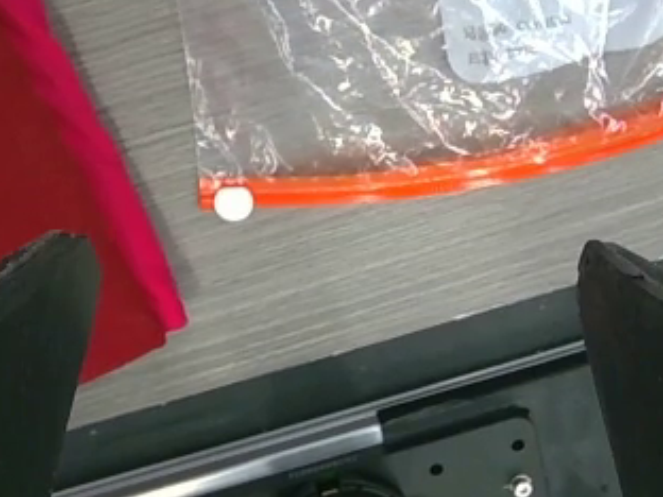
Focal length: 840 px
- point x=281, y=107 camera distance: 34.4 centimeters
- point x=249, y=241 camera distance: 36.4 centimeters
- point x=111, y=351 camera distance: 33.7 centimeters
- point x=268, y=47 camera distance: 33.6 centimeters
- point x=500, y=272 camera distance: 38.1 centimeters
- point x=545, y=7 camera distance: 34.0 centimeters
